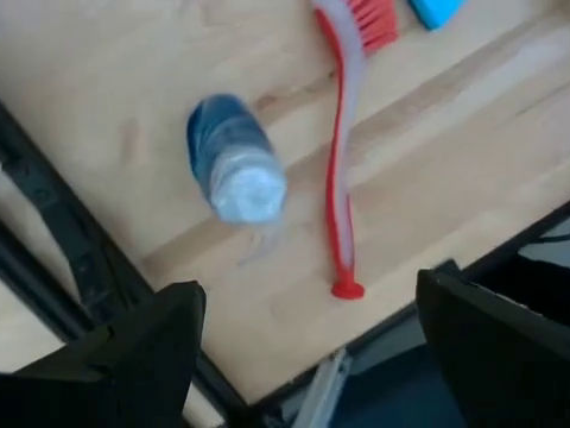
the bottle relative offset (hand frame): 0.9 in left, then 0.9 in up, then 1.7 in forward
